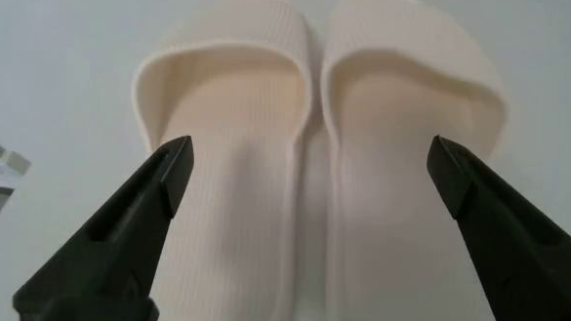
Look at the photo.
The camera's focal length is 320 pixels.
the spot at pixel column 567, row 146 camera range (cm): 18.7
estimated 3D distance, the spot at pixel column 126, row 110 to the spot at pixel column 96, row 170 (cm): 4.6
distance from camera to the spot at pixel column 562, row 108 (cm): 20.3
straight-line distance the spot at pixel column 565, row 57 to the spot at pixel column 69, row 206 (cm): 33.4
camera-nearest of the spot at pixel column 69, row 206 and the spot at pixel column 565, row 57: spot at pixel column 69, row 206
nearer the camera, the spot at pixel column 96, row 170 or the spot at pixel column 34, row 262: spot at pixel column 34, row 262
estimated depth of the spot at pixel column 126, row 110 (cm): 21.5
